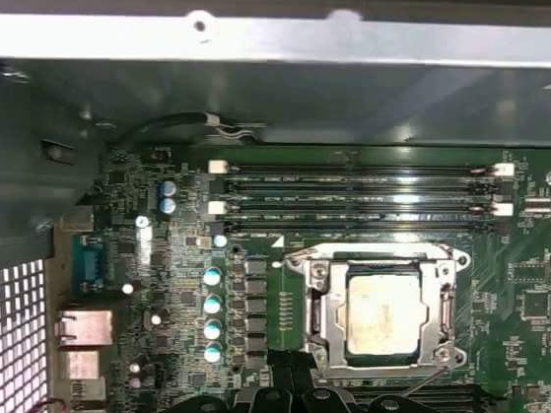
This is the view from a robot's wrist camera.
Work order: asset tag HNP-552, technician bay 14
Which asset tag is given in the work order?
The asset tag is HNP-552.
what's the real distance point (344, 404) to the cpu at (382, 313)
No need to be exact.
11 centimetres
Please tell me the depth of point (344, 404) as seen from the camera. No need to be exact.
10 centimetres
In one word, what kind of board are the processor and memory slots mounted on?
Motherboard
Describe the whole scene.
A green circuit board sits inside a grey metal case, with a silver processor held in a metal frame and long dark memory slots above it. Small round capacitors and other components are on the left part of the board, next to metal connector ports and a white grid-like area at the edge. Dark parts of a gripper are visible at the bottom of the picture.
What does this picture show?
It shows a close overhead view of a green computer circuit board with a processor and memory slots, mounted inside a metal case.
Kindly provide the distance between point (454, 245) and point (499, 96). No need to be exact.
12 centimetres
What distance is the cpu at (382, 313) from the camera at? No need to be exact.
21 centimetres
